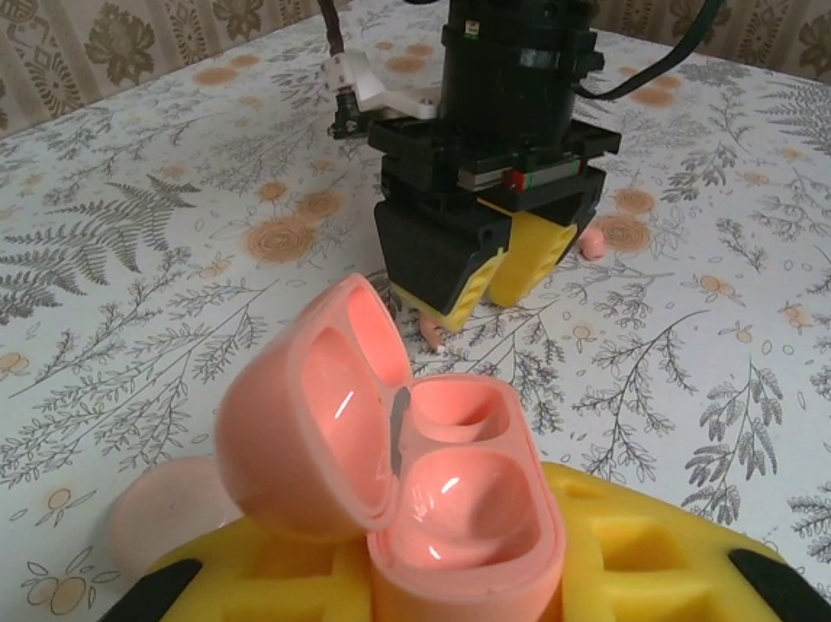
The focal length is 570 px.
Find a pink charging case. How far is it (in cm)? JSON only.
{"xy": [411, 454], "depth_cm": 7.5}
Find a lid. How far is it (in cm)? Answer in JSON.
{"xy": [347, 428], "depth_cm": 6.8}
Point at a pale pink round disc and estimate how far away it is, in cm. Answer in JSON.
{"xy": [179, 502], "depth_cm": 21.4}
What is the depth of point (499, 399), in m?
0.097
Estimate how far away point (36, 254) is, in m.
0.344
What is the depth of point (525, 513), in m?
0.066
